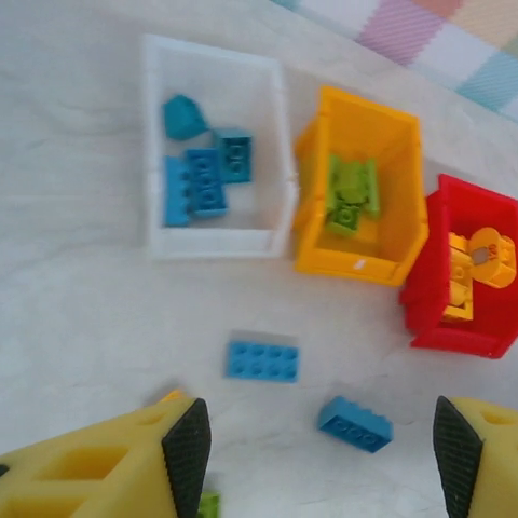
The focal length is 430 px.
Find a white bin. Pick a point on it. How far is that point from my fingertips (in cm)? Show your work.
Where the fingertips would meet: pixel (322, 420), depth ≈ 9.3 cm
White bin: pixel (213, 242), depth ≈ 36.3 cm
Forward = object depth - fingertip depth = 36.3 - 9.3 = 27.0 cm
Right of the fingertips ≈ -9.1 cm
Down from the fingertips ≈ -5.1 cm
Total distance = √(forward² + right² + down²) = √(27.0² + (-9.1)² + (-5.1)²) = 28.9 cm
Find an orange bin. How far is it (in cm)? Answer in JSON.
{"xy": [346, 262], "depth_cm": 41.3}
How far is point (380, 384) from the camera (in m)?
0.437
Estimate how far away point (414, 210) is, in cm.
43.1
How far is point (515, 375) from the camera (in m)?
0.520
